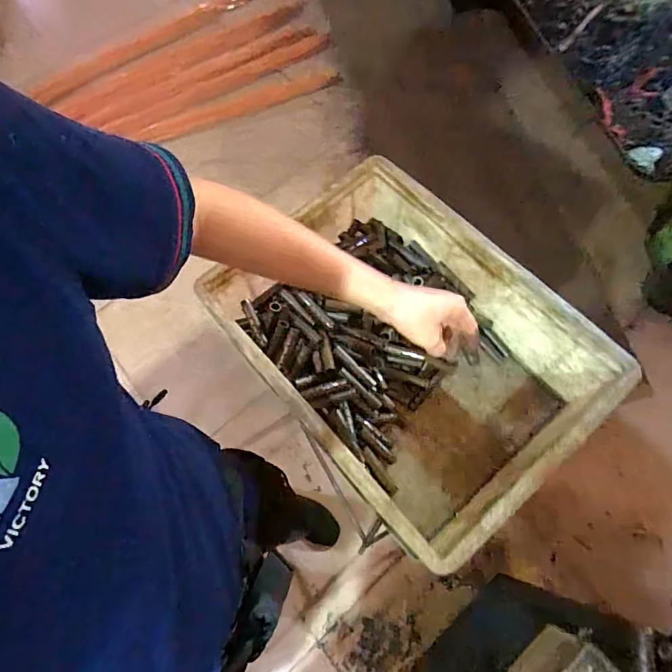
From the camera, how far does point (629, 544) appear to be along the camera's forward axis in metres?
1.159

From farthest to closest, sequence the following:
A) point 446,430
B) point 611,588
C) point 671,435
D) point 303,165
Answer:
point 303,165
point 671,435
point 611,588
point 446,430

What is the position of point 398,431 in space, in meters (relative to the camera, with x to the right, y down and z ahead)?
(0.095, 0.144, 0.673)

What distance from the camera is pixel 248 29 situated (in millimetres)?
2043

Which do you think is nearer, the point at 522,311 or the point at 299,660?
the point at 522,311

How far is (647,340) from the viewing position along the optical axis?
1427mm

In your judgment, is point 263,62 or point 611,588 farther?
point 263,62

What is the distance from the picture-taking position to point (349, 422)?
2.024 ft

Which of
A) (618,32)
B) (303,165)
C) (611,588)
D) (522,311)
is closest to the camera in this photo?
(522,311)

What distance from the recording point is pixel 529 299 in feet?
1.925

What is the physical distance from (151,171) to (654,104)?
5.091 ft

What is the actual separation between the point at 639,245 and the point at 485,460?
1190mm

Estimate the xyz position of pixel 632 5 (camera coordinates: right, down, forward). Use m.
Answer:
(1.003, -1.118, 1.500)

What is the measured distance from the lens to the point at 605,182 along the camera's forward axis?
4.844 feet

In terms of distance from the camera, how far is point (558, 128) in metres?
1.704

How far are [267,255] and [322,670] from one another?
44.93 inches

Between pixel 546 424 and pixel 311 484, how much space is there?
781 millimetres

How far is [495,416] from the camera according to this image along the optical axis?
67.7 cm

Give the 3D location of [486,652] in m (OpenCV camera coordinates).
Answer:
(0.355, 0.748, 1.048)

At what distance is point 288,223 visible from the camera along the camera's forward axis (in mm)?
403

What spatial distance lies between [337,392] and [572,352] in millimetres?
318

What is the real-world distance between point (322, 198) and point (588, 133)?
4.791 feet

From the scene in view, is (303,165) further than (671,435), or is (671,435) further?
(303,165)
